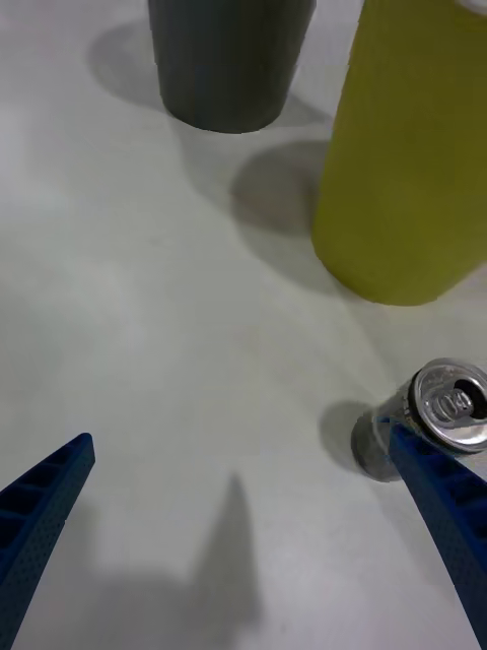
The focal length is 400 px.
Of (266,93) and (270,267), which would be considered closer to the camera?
(270,267)

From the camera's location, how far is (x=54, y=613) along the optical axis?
8.70 inches

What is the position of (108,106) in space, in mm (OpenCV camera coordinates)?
(-155, -262, 467)

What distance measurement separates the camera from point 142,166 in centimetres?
42.4

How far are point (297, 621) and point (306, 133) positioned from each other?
481mm

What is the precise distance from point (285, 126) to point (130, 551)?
18.47 inches

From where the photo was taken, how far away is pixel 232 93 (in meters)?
0.42

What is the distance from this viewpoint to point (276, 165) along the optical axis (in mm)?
447

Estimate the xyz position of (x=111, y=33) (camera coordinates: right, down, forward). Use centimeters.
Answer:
(-17.7, -40.7, 54.3)

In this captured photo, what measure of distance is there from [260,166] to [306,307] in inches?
7.40

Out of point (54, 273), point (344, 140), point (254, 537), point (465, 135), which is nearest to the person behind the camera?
point (465, 135)

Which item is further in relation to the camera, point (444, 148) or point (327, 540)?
point (327, 540)

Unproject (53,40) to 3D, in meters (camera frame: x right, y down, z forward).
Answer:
(-0.245, -0.380, 0.520)

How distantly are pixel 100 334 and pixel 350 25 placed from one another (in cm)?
64.5

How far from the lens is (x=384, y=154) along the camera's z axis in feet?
0.83

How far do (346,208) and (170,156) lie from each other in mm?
222

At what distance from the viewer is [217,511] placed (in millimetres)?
263

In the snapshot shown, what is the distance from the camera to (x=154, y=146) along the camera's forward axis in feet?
1.45

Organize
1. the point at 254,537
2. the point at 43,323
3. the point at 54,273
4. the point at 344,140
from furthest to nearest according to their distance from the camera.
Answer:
the point at 54,273, the point at 43,323, the point at 344,140, the point at 254,537

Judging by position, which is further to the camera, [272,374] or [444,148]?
[272,374]

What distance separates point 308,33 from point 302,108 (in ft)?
0.66

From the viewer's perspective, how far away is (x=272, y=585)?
24.6cm

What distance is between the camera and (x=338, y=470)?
0.948 feet
